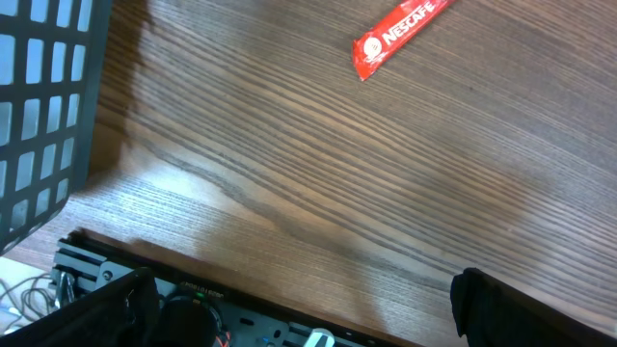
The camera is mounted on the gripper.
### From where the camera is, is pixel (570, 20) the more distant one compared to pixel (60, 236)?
No.

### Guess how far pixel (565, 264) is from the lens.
Approximately 33.8 centimetres.

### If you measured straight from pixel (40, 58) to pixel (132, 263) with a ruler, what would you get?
Approximately 21.0 centimetres.

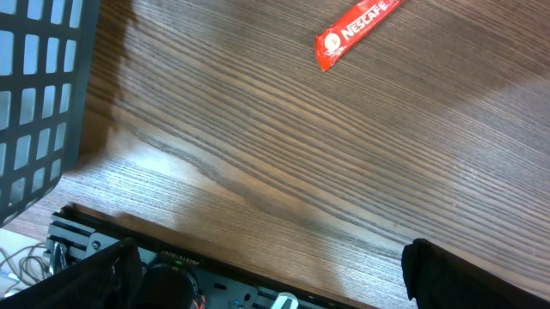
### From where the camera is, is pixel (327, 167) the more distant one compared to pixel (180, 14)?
Yes.

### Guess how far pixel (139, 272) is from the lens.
Approximately 10.0 centimetres.

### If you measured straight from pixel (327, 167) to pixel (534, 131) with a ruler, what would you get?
Approximately 22.9 centimetres.

